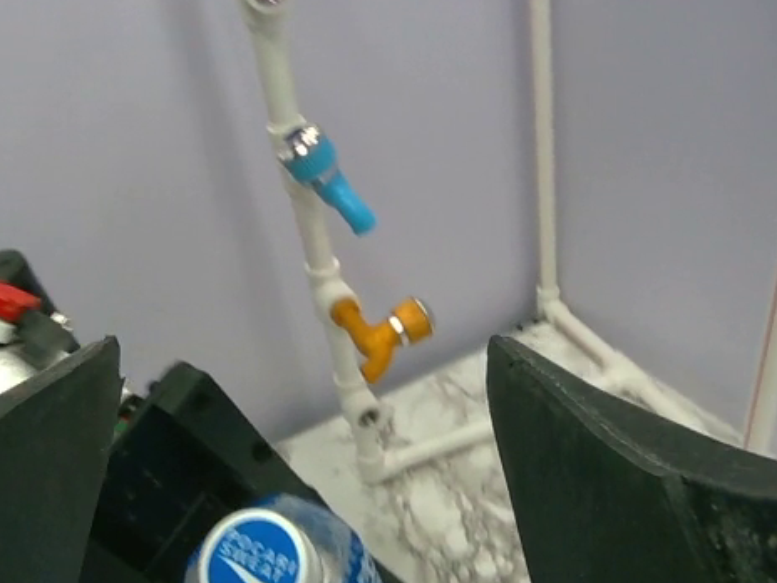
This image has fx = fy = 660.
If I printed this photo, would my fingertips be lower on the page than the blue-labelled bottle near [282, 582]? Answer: Nope.
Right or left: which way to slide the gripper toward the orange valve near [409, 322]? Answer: Right.
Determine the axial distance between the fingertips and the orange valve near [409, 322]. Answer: Roughly 0.25 metres.
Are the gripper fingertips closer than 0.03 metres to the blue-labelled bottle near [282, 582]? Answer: Nope.
